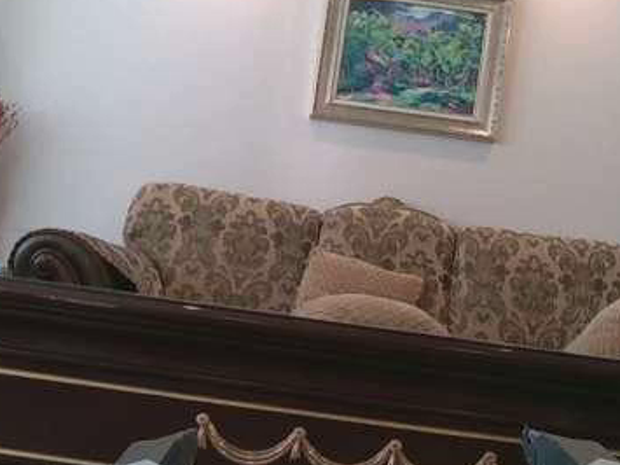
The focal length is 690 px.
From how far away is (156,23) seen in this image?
3.119 meters

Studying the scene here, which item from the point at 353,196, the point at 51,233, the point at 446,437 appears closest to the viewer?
the point at 446,437

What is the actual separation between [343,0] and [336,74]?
33.0cm

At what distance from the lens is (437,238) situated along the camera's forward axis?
2670 millimetres

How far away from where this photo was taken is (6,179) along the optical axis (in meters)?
3.048

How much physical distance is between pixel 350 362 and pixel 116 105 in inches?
101.54

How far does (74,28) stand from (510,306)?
223.2cm

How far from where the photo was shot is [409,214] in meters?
2.721

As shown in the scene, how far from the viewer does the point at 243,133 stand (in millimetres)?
3034

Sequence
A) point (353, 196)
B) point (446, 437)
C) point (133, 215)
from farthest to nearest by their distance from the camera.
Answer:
point (353, 196), point (133, 215), point (446, 437)

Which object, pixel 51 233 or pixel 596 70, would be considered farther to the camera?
pixel 596 70

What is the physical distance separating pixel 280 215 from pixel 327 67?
77.0 cm

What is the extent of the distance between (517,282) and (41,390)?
208.1 cm

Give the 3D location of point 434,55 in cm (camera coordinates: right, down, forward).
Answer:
(54.1, -76.9, 303.0)

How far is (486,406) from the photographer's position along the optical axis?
75.7 cm

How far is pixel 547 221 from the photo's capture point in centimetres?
291.8

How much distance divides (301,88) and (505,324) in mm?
1347

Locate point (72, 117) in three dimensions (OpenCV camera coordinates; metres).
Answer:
(-1.042, -0.499, 3.076)

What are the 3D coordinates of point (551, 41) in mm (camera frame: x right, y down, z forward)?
(1056, -836, 3029)

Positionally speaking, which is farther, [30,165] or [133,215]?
[30,165]

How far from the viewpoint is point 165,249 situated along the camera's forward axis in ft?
8.657

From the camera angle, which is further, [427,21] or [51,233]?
[427,21]

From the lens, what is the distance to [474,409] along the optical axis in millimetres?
758
